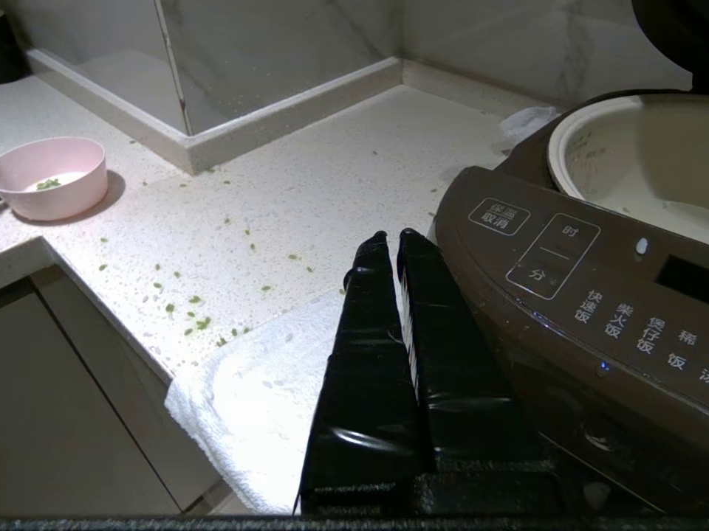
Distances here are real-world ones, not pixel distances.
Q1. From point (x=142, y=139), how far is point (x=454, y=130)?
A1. 0.430m

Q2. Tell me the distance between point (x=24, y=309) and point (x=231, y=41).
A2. 0.389m

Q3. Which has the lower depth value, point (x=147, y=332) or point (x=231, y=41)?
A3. Point (x=147, y=332)

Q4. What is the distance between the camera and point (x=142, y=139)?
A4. 0.635m

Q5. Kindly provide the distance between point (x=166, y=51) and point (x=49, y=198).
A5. 0.198m

